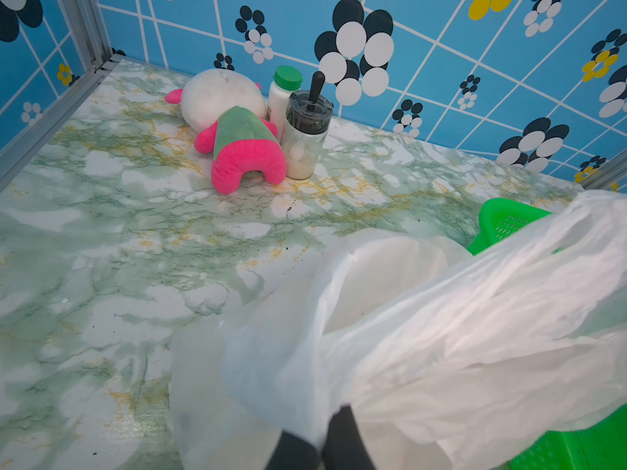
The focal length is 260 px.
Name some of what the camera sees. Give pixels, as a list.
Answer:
- film (455, 325)

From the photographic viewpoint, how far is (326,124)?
0.349 m

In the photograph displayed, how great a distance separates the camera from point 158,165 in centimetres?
36.4

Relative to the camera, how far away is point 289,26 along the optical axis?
44.9 centimetres

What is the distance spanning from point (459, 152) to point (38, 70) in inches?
30.73

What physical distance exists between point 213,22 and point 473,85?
1.692 feet

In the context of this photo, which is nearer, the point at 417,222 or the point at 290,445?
the point at 290,445

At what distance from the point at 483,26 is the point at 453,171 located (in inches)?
9.72

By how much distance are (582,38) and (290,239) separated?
0.631 metres

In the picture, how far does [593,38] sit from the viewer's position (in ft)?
1.480

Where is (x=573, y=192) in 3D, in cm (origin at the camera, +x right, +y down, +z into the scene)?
(65.9, -10.0, 64.8)

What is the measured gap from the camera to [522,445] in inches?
5.63

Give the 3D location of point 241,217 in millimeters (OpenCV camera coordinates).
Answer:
(-96, -24, 357)

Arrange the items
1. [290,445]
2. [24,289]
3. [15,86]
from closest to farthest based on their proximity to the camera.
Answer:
1. [290,445]
2. [24,289]
3. [15,86]

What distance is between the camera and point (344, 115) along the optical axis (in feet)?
1.890

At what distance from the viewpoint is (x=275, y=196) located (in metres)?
0.391

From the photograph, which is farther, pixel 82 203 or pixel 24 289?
pixel 82 203

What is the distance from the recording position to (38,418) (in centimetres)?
21.9
